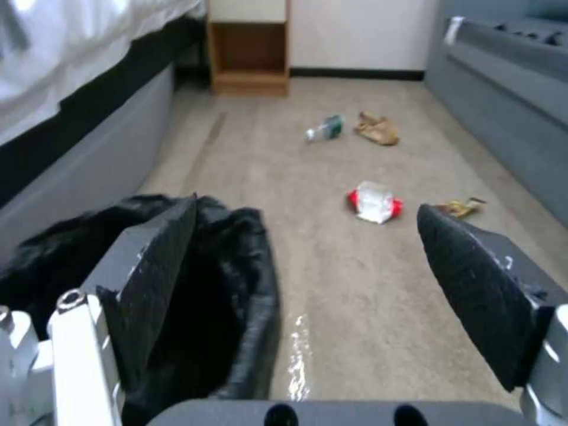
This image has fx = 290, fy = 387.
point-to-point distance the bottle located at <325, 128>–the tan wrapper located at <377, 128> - 20.8 centimeters.
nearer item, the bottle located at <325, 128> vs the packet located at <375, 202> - The packet.
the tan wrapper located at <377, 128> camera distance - 114.9 centimeters.
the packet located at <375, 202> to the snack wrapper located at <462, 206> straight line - 26.3 centimeters.
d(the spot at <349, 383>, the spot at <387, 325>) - 13.2 centimeters.
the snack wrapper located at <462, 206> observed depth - 82.4 centimeters.
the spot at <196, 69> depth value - 177.8 centimeters.
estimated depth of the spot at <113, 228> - 33.1 centimeters.
